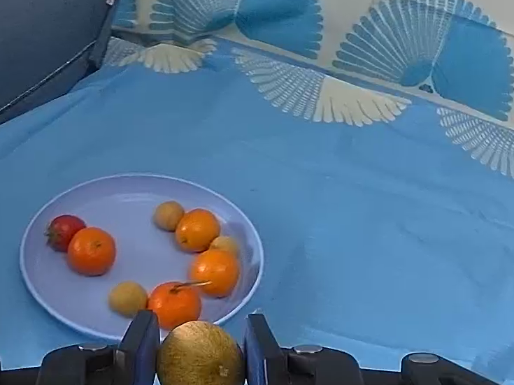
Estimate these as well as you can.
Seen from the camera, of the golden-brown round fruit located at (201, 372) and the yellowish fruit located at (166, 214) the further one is the yellowish fruit.
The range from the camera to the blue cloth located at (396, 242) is 19 in.
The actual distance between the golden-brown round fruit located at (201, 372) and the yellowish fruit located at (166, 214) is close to 13 in.
